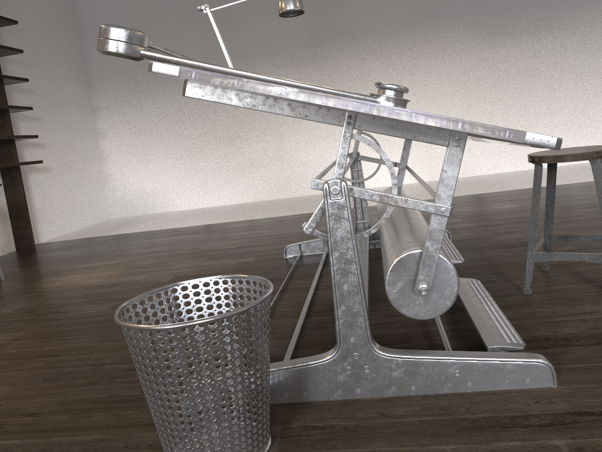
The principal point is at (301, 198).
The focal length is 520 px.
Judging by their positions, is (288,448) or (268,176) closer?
(288,448)

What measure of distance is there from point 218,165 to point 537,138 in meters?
5.68

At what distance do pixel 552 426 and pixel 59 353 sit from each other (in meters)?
1.72

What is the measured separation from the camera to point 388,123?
134 centimetres

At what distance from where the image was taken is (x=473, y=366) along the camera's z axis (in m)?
1.32

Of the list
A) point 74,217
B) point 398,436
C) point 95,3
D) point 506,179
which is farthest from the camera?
point 95,3

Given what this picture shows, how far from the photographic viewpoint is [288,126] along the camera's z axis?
6363 mm

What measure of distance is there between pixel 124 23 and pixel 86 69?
2.52ft

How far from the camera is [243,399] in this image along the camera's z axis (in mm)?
1096

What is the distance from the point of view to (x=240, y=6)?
246 inches

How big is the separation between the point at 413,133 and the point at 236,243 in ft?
8.64

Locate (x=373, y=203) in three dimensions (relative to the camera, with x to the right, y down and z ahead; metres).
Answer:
(0.69, 0.04, 5.00)

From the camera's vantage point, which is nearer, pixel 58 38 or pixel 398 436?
pixel 398 436

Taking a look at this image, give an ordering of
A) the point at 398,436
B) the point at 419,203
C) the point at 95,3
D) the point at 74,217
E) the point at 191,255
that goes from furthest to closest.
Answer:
the point at 95,3 > the point at 74,217 > the point at 191,255 > the point at 419,203 > the point at 398,436

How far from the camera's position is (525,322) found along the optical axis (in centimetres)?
172

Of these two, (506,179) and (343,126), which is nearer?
(343,126)

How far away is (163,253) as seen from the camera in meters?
3.82

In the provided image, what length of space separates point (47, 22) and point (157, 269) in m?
4.10

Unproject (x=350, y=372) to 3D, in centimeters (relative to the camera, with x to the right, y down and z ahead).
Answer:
(13, 46, 136)

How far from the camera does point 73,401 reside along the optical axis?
62.2 inches

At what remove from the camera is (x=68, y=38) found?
6312mm

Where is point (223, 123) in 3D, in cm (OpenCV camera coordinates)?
(-96, -94, 646)

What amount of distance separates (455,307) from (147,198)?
5.43m
